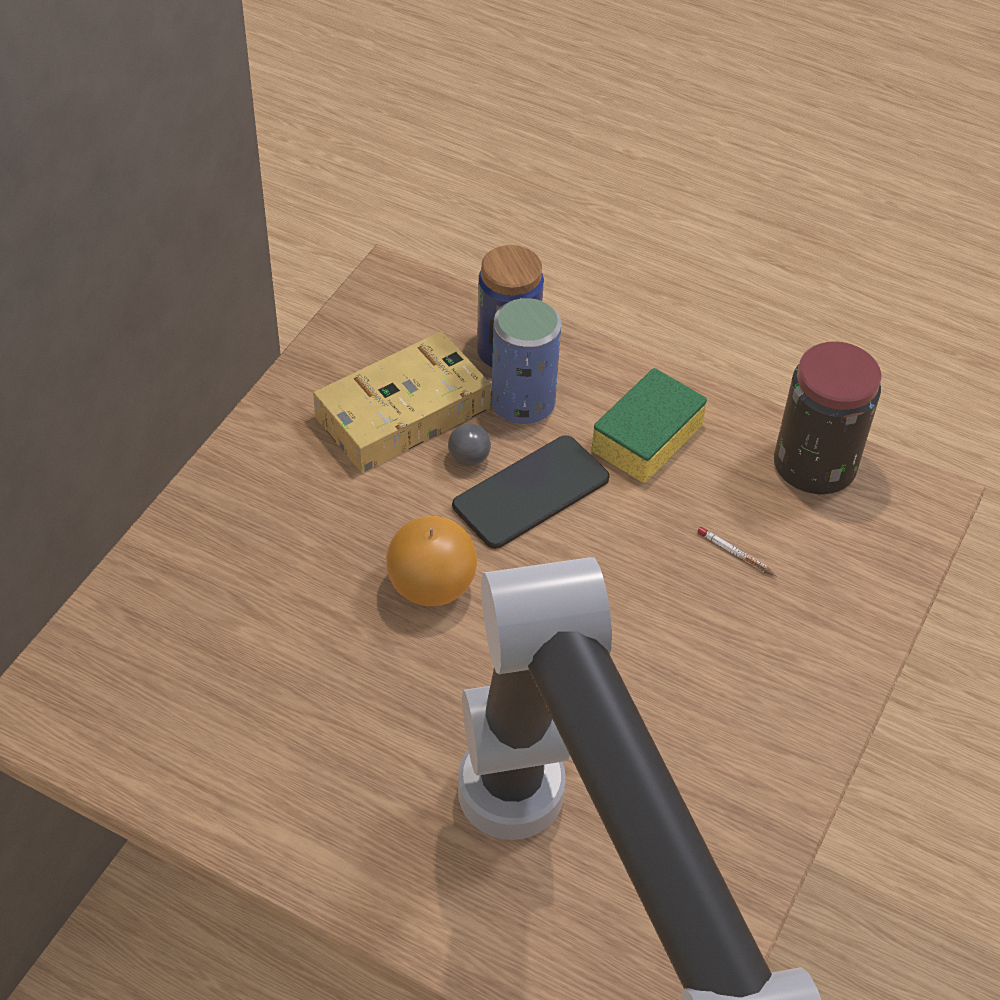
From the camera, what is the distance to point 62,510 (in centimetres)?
180.5

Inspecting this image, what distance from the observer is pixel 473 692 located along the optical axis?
4.403 ft

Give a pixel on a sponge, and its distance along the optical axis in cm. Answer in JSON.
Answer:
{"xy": [648, 425], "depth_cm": 166.0}

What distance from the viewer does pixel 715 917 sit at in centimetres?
103.3

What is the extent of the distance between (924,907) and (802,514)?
2.864 ft

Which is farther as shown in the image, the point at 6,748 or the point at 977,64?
the point at 977,64

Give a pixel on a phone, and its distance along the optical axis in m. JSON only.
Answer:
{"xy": [530, 491], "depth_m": 1.646}

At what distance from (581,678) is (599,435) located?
605 mm

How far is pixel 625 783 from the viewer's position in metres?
1.06

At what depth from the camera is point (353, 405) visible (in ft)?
5.47

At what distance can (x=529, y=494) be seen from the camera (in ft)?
5.39

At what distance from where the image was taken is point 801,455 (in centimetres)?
162.4

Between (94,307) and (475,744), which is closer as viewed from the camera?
(475,744)

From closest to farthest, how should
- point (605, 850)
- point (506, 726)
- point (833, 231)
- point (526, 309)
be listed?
point (506, 726)
point (605, 850)
point (526, 309)
point (833, 231)

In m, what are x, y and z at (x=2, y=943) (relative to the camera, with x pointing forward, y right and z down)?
(2.086, -0.618, 0.551)

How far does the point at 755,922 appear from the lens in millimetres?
1378

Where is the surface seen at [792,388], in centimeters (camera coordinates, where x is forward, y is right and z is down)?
(159.2, 27.8, -10.6)

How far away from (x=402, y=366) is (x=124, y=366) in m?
0.32

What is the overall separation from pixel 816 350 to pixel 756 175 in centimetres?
169.9
